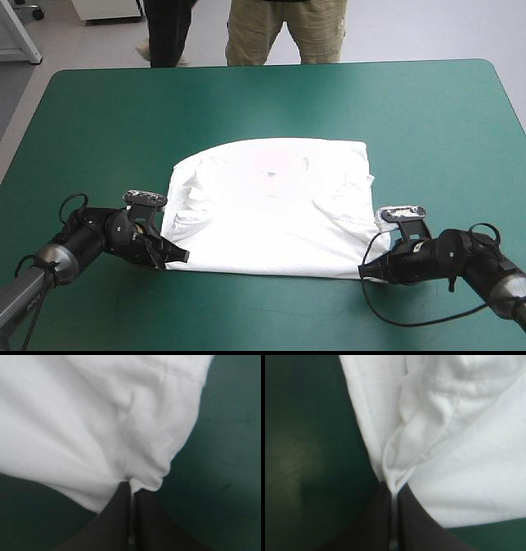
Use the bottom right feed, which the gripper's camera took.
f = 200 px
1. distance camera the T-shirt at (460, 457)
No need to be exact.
12 centimeters
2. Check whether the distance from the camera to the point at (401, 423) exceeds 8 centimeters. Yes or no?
yes
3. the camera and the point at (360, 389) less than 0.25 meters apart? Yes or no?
yes
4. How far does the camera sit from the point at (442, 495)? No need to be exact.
12 centimeters
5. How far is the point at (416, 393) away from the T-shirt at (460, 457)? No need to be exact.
4 centimeters
